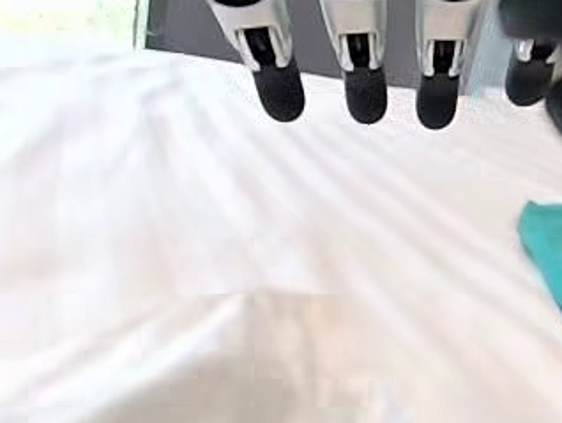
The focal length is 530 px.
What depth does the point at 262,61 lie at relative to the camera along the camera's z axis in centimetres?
16.1

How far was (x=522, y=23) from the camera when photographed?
2.37 inches

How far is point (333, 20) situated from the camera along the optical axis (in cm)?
16.1

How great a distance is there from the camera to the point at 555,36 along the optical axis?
5.6 cm

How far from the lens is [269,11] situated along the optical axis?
0.13 m
